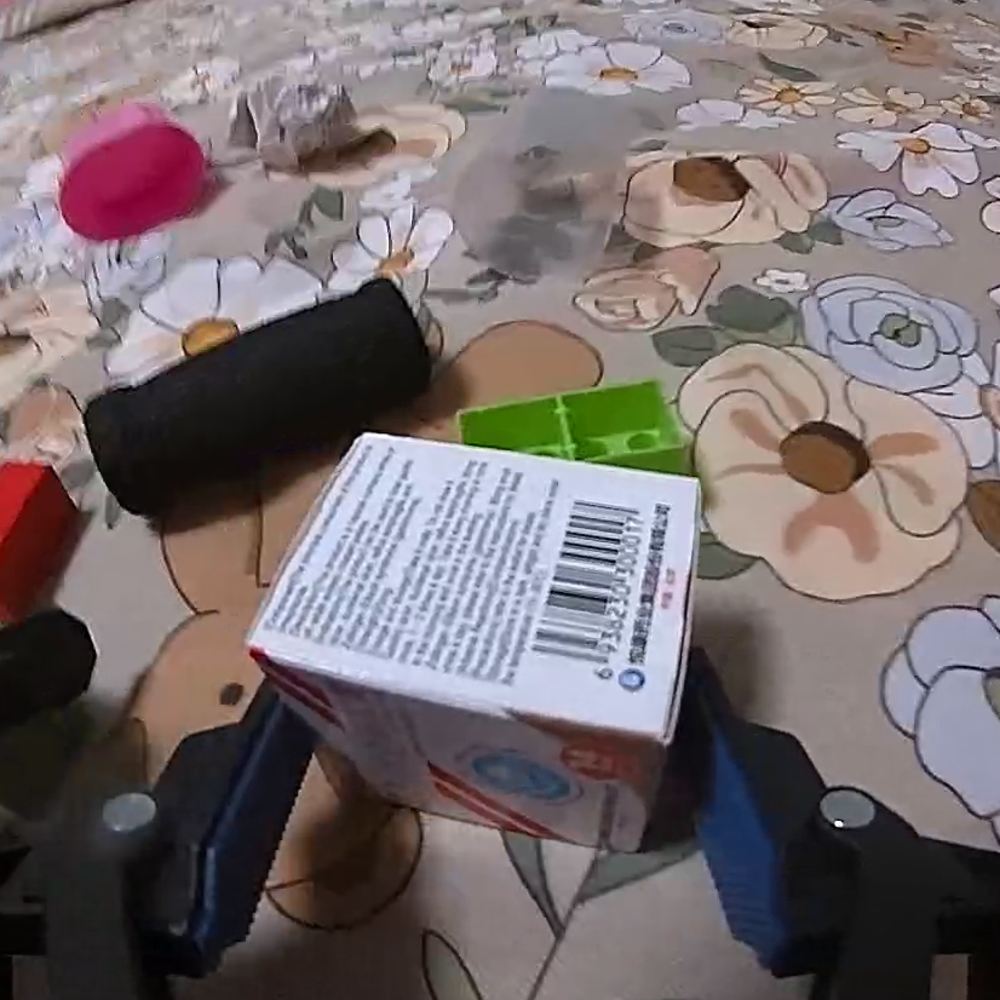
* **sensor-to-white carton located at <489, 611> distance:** 8.8 centimetres
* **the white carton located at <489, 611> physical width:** 5.2 centimetres
